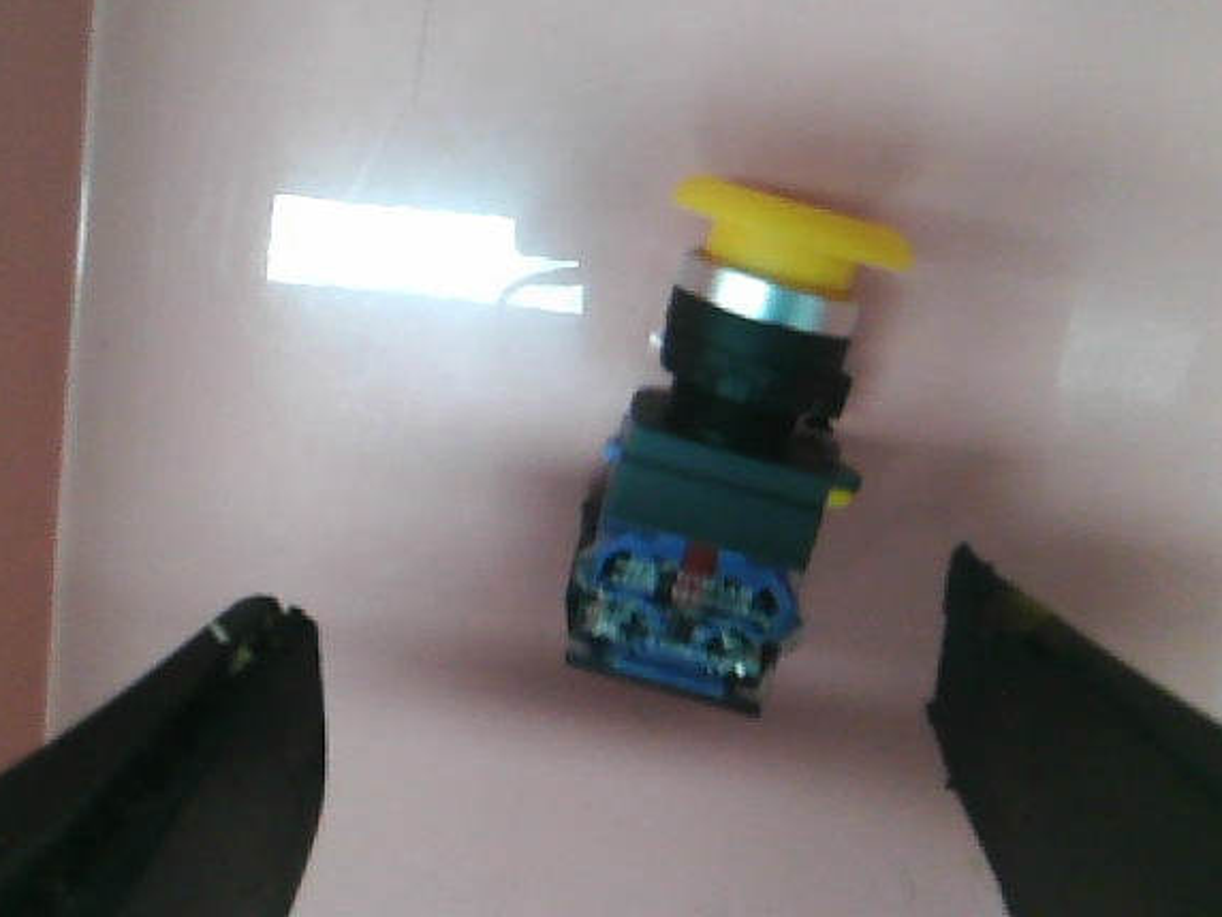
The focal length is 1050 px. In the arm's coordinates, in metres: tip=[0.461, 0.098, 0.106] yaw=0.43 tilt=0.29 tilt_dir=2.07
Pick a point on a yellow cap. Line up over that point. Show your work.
Yellow cap: at (787, 242)
Where the gripper would land: (632, 566)
Error right in the image ≈ 0.023 m
Error up in the image ≈ 0.049 m
Image right, in the arm's axes = (cos(yaw), sin(yaw)) = (cos(0.43), sin(0.43)) = (0.909, 0.417)
Image up, in the arm's axes = (-sin(yaw), cos(yaw)) = (-0.417, 0.909)
Move = error right × image right + error up × image up = 0.023 × (0.909, 0.417) + 0.049 × (-0.417, 0.909) = (0.000, 0.054) m
New position = tip + move = (0.461, 0.098) + (0.000, 0.054) = (0.461, 0.152) m
Distance to move = √(0.000² + 0.054²) = 0.054 m
Lined up already (within 0.02 m)? 0.054 ≥ 0.02, so no
